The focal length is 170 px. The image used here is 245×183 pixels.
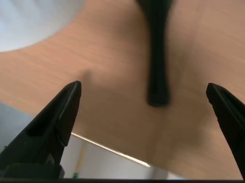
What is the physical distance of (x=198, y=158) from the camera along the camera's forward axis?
0.500 ft

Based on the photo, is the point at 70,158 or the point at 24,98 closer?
the point at 24,98

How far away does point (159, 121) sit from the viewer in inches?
6.42

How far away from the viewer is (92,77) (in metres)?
0.18

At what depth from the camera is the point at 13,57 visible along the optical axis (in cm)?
18.1

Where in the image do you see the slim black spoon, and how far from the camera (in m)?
(156, 60), 0.173 m

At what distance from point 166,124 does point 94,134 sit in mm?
71

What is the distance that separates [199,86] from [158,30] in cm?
7.5

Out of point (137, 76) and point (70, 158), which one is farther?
point (70, 158)

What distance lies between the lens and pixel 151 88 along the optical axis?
0.17 metres

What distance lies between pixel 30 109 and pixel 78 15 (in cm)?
11.6

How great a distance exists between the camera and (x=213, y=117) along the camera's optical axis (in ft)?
0.54

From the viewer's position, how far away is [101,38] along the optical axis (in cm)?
19.3

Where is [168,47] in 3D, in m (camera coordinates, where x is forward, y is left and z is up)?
(0.193, -0.054, 0.052)

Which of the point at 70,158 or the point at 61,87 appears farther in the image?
the point at 70,158

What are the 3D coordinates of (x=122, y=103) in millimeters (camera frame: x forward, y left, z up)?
(168, 0, -12)

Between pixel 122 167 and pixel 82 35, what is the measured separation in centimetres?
45.4

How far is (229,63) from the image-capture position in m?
0.19
